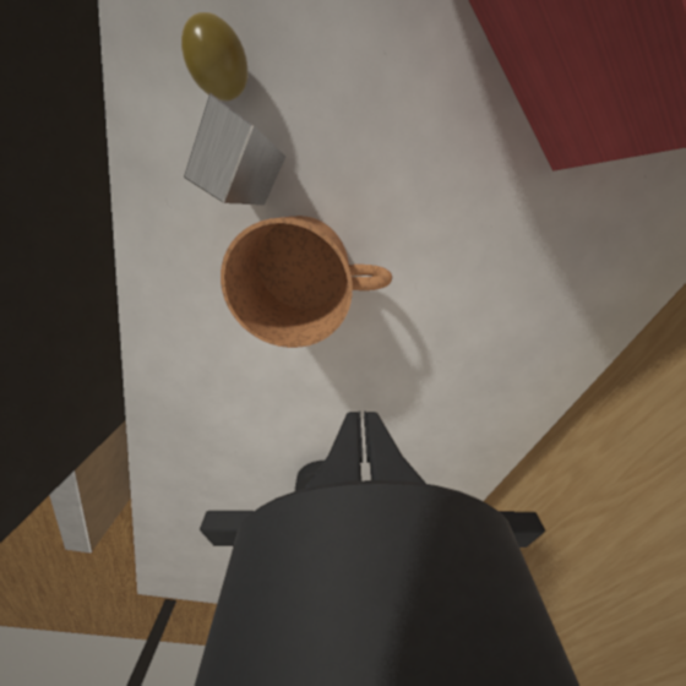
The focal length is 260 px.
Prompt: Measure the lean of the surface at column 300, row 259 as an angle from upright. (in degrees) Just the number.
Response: 90

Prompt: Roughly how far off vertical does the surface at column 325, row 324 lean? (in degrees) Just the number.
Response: 1

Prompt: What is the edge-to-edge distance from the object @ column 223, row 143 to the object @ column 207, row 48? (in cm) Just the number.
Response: 2.2

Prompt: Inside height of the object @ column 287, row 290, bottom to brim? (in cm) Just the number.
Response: 7.9

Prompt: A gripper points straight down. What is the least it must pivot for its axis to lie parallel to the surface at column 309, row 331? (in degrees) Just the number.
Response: 0

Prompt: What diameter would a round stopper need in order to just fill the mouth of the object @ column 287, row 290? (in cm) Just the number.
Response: 8.4

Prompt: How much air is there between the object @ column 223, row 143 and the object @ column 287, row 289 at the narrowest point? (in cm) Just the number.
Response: 1.6

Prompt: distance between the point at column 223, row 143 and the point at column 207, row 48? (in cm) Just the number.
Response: 7.8

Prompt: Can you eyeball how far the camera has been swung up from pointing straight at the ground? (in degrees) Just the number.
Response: 27

